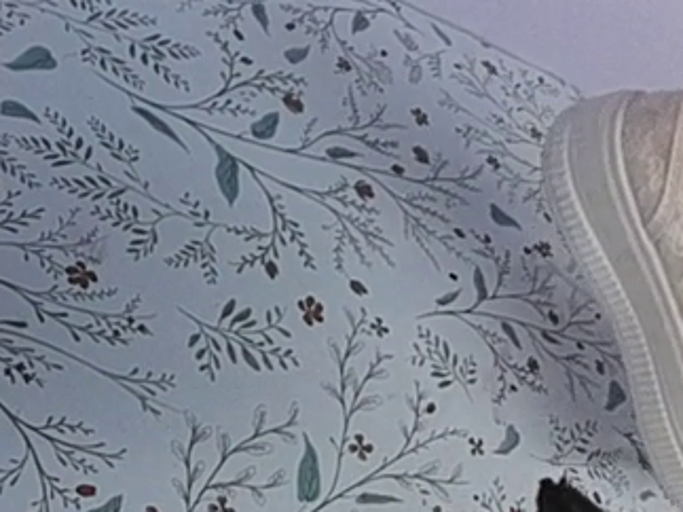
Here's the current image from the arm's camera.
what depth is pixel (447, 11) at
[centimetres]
Looks like 63.8 centimetres.

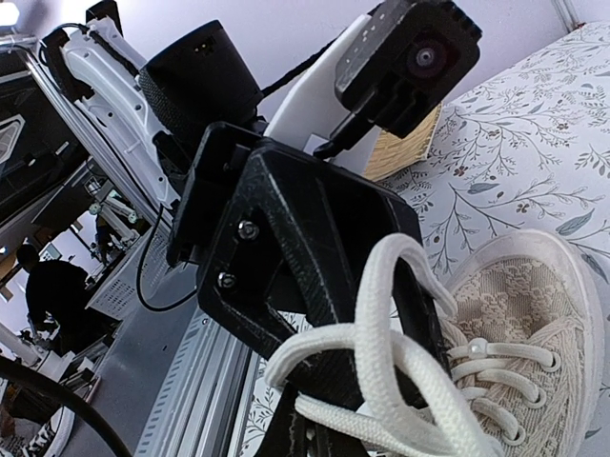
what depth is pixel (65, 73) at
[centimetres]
Looks like 25.6 centimetres.

